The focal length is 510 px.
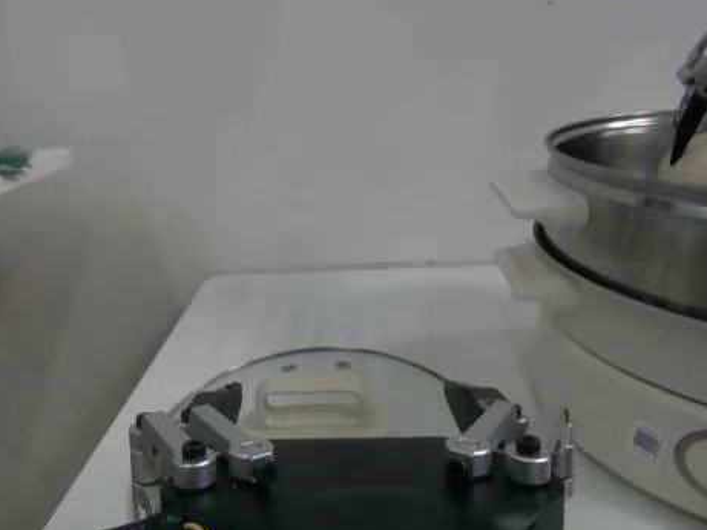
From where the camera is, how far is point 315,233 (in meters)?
0.711

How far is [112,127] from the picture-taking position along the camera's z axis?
26.04 inches

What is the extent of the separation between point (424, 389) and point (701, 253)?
25.0cm

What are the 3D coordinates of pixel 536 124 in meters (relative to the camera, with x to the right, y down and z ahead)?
(0.228, -0.176, 0.649)

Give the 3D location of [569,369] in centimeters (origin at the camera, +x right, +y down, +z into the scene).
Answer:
(15.6, 7.6, 37.3)

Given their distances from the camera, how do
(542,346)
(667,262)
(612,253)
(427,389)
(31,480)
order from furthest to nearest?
(31,480) > (427,389) > (542,346) > (612,253) > (667,262)

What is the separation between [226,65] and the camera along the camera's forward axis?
2.067ft

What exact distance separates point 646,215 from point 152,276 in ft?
2.136

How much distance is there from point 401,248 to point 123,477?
0.456m

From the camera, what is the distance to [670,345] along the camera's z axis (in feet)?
0.987

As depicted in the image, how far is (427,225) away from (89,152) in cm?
47.8

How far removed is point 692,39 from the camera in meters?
0.609

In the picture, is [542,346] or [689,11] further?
[689,11]

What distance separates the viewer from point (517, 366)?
19.57 inches

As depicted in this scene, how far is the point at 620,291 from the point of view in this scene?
313mm

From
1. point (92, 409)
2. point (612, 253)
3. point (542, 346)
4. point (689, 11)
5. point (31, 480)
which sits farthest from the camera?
point (31, 480)

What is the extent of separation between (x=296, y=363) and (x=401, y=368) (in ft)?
0.337

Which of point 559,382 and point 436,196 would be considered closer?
point 559,382

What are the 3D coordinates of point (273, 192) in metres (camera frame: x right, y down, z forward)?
(-0.111, -0.100, 0.690)

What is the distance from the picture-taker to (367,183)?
0.682m

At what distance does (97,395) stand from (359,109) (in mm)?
640

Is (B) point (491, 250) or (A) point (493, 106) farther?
(B) point (491, 250)

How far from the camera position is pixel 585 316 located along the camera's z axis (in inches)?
13.63
